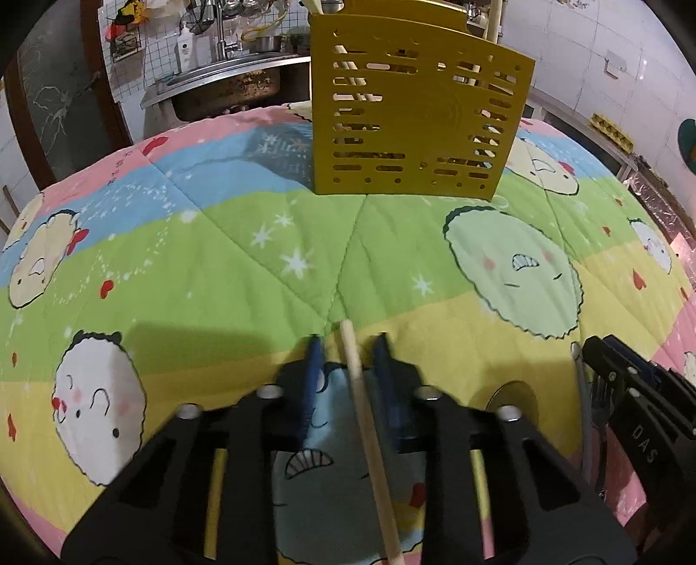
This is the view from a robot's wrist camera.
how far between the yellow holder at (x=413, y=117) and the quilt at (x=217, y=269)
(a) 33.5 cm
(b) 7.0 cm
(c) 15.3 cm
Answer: (c)
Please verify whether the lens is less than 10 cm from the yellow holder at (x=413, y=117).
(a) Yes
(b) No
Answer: (b)
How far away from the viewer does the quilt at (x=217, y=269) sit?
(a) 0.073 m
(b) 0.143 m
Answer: (b)
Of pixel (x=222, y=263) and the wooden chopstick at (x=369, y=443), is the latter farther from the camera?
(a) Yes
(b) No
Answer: (b)
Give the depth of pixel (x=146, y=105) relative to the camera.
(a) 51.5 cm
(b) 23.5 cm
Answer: (a)
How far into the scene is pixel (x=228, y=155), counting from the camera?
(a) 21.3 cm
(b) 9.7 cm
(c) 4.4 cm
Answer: (a)
